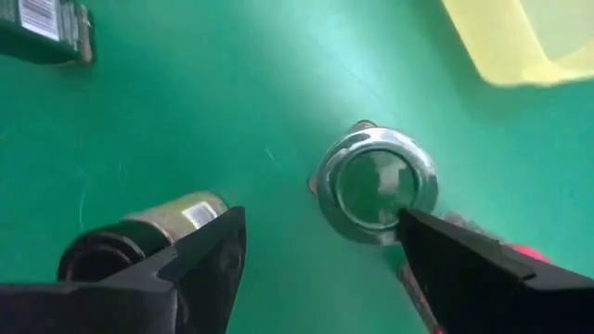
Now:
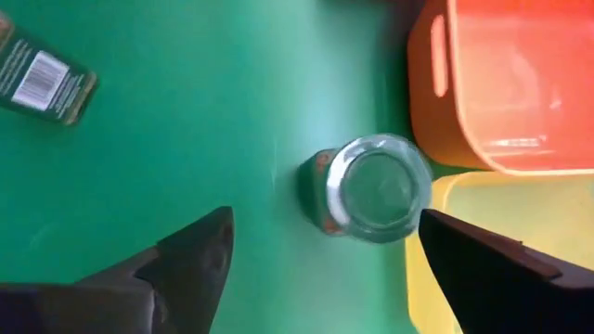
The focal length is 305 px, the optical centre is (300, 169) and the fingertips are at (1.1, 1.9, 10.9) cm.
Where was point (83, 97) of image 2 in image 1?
[86, 31]
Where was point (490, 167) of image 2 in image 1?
out of view
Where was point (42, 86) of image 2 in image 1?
[40, 14]
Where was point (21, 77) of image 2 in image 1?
[16, 3]
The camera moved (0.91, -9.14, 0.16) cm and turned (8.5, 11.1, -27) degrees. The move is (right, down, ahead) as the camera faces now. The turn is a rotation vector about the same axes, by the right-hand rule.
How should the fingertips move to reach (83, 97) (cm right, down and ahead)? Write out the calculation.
In image 1: (86, 31)
Lens distortion: small
Without the rotation = (86, 31) rotated by (-8.5, -11.1, 27) degrees = (96, -32)
Disparity in y = -32 − 97 = -129 px
Pixels from centre = -32 − 169 = -201 px
Depth = (focal length × move down − pixels from centre × move ahead) / disparity = (305 × (-9.14) − (-201) × 0.16) / (-129) = (-2787.7 − (-32.16)) / (-129) = -2755.54 / (-129) = 21.4 cm
Right of the camera ≈ -15.4 cm
Down from the camera ≈ -5.1 cm
From the fingertips = (right, down, depth) − fingertips = (-15.4, -5.1, 21.4) − (1.1, 1.9, 10.9) = (-16.5, -7.0, 10.5) cm
Is that point where the fingertips would close? no
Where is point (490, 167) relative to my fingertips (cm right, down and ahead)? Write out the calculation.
In image 1: out of view, so can't triangulate
Depth ≈ 15.4 cm
Right of the camera = (x − centre x) × depth / focal length = (490 − 300) × 15.4 / 305 = 9.6 cm
Down from the camera = (y − centre y) × depth / focal length = (167 − 169) × 15.4 / 305 = -0.1 cm
From the fingertips = (right, down, depth) − fingertips = (9.6, -0.1, 15.4) − (1.1, 1.9, 10.9) = (8.5, -2.0, 4.5) cm
Is that point where the fingertips would close? no
